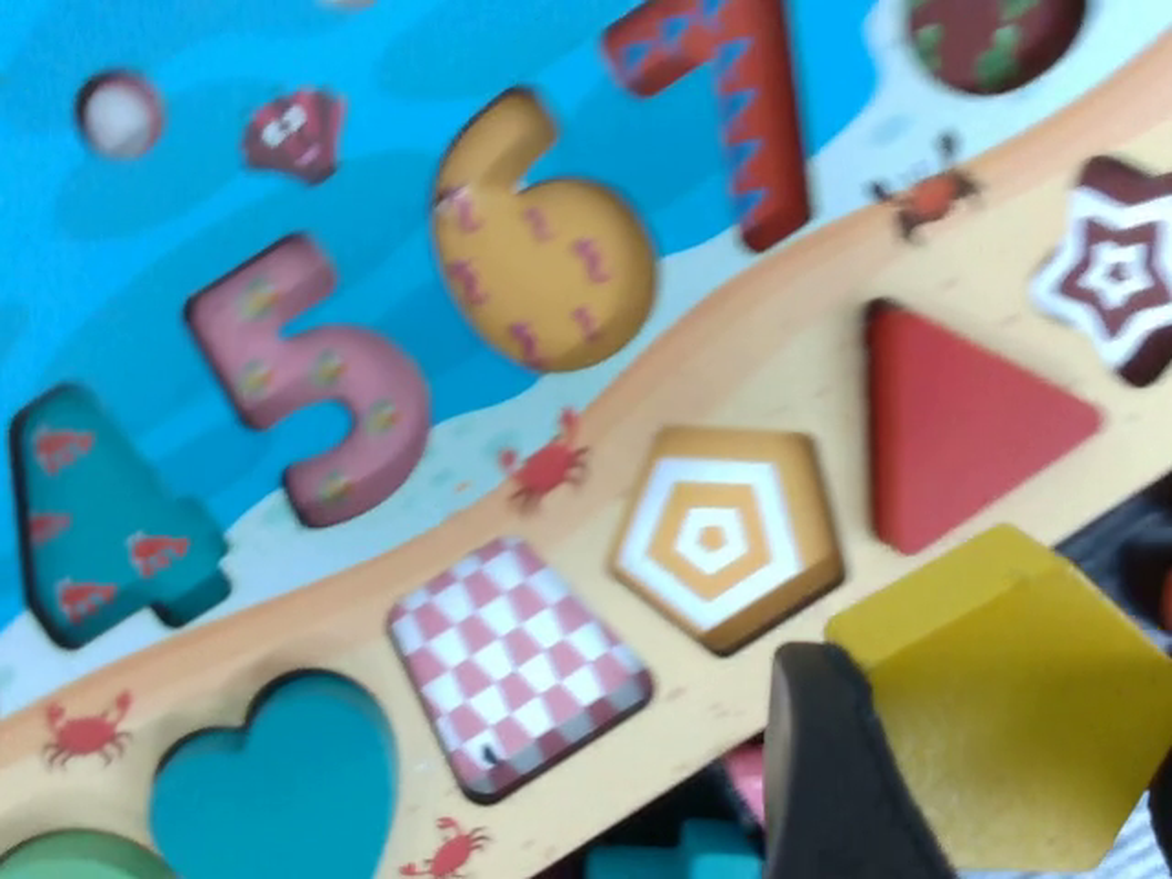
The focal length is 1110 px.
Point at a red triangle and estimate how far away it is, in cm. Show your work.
Pixel: (962, 427)
Edge pixels: (895, 546), (992, 351)
Span in the image = sqrt((992 - 895)**2 + (546 - 351)**2) = 218 px
Physical span ~ 3.4 cm
Distance from the camera = focal length * physical span / span in the image = 1110 * 3.4 / 218 = 17.3 cm
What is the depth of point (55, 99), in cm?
16.4
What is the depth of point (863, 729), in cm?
9.4
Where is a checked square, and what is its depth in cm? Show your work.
Pixel: (517, 665)
Edge pixels: (449, 570), (570, 754)
Span in the image = sqrt((570 - 449)**2 + (754 - 570)**2) = 220 px
Physical span ~ 3.6 cm
Distance from the camera = focal length * physical span / span in the image = 1110 * 3.6 / 220 = 18.2 cm
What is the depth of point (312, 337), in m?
0.17
